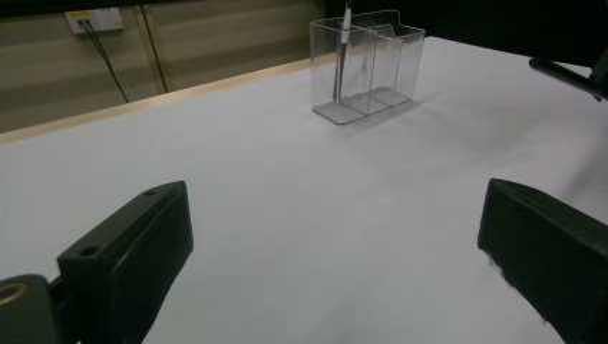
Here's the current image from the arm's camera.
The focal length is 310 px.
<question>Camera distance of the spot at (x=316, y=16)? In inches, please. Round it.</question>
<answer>Its depth is about 69 inches.</answer>
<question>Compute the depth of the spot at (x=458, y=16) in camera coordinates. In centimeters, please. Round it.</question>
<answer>Maybe 108 centimeters.</answer>
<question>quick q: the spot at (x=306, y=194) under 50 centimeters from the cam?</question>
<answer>yes</answer>
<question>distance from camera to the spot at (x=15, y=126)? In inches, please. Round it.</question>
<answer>It's about 45 inches away.</answer>
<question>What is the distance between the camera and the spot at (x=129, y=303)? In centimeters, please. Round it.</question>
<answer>It's 6 centimeters away.</answer>
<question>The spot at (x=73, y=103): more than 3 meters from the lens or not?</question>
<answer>no</answer>
